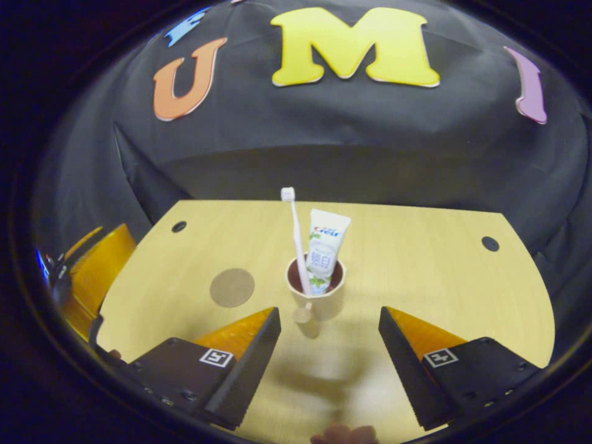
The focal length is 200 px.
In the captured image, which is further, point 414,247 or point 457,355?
point 414,247

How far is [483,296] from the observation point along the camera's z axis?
0.21m

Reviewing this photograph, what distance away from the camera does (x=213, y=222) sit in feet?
1.76

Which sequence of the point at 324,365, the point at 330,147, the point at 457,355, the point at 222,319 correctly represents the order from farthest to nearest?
the point at 330,147 > the point at 222,319 > the point at 324,365 > the point at 457,355

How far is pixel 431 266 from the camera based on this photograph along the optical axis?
29.9 cm

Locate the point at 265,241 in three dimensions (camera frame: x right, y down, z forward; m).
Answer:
(-0.066, 0.046, 0.436)

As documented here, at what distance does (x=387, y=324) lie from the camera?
113mm

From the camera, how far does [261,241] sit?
0.44 m

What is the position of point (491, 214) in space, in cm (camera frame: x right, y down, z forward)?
(53.7, -4.3, 37.2)

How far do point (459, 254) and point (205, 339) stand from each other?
431 millimetres

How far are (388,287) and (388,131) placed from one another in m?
0.34

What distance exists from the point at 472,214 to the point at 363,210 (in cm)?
30.8

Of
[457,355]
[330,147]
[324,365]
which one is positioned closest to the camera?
[457,355]

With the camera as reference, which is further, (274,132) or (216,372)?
(274,132)

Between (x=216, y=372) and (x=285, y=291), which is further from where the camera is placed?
(x=285, y=291)

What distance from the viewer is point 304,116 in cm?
38.8

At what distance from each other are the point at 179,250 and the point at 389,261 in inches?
19.41

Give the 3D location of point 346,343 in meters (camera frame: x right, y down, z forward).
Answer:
(0.062, 0.181, 0.218)

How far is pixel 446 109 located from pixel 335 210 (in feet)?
1.25

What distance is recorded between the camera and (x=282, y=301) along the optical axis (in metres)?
0.29

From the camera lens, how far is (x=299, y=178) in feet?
1.64

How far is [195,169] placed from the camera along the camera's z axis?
1.844 ft

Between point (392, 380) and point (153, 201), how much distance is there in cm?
86.5
